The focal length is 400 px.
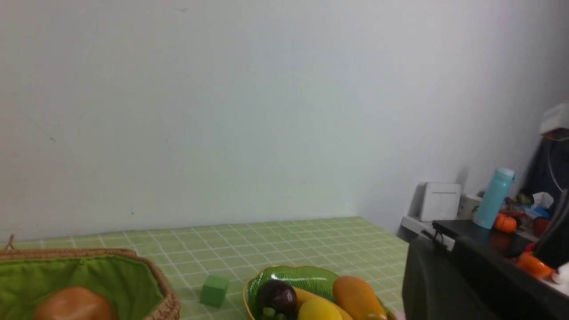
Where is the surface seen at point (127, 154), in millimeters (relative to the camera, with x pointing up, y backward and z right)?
(19, -752, -298)

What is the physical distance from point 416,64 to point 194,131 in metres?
0.636

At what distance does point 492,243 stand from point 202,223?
34.28 inches

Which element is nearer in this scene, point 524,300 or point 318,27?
point 524,300

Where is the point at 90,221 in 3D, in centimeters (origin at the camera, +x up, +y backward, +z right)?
(-10.6, -75.6, -37.0)

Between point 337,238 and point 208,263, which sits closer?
point 208,263

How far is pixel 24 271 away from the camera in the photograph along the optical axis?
0.439 m

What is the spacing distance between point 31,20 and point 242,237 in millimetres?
538

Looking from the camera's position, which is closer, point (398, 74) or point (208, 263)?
point (208, 263)

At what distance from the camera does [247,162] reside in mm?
909

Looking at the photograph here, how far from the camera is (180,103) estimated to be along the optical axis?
0.771 metres

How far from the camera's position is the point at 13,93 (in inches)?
24.06

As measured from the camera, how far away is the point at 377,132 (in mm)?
1111

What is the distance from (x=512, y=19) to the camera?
1232mm

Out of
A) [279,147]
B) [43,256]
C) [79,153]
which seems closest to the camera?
[43,256]

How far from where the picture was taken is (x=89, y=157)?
0.716 meters

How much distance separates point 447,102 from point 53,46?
1043 millimetres

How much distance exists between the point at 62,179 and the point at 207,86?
30.8 cm

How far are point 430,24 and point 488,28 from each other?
0.253 m

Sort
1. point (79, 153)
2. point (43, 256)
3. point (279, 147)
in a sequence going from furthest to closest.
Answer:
point (279, 147), point (79, 153), point (43, 256)

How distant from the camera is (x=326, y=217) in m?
1.118

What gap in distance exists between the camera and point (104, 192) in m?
0.751

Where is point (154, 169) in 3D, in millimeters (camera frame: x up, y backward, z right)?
(-9, -790, -262)
